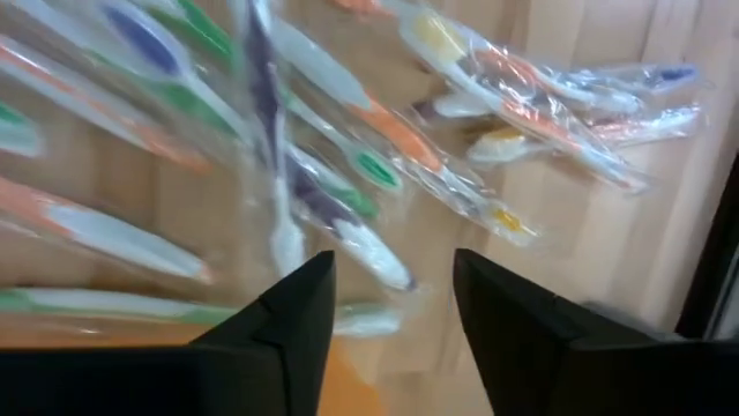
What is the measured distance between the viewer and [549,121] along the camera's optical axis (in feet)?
0.67

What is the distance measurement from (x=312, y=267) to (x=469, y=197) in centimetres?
13.6

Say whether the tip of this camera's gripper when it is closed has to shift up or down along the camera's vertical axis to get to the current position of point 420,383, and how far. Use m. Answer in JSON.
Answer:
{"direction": "down", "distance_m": 0.091}

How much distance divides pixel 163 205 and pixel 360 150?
9.0 centimetres

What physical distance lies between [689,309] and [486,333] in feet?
1.08

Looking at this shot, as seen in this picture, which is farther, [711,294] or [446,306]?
[711,294]

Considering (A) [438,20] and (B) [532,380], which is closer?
(B) [532,380]

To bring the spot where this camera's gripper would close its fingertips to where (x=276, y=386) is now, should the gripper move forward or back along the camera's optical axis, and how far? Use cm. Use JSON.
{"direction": "back", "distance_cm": 5.3}

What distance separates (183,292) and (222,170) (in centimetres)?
5.9

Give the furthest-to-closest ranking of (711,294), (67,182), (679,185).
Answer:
1. (711,294)
2. (679,185)
3. (67,182)

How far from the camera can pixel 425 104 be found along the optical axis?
7.33 inches

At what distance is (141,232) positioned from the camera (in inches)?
6.19

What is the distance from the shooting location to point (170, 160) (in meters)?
0.16

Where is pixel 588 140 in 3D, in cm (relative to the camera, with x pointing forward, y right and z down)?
(21.3, 12.6, -3.8)

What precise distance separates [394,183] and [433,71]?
59 mm

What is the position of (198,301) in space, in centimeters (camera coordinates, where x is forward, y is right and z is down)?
(17.4, -7.9, 4.4)

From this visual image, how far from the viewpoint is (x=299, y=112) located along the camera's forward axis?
0.17 meters

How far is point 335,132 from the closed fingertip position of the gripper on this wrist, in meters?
0.09

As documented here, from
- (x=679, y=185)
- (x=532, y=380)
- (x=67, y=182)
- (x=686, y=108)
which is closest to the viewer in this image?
(x=532, y=380)

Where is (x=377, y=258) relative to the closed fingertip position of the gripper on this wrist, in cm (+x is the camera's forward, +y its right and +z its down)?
(7.8, -0.6, 0.7)

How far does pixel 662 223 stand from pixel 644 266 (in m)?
0.03

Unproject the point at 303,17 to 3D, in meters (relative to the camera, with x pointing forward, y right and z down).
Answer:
(0.162, -0.028, -0.081)

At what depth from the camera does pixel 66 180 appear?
14.6cm

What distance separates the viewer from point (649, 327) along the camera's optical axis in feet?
0.98

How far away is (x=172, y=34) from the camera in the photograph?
0.15 metres

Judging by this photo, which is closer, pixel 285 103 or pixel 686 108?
pixel 285 103

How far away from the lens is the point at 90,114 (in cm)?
14.3
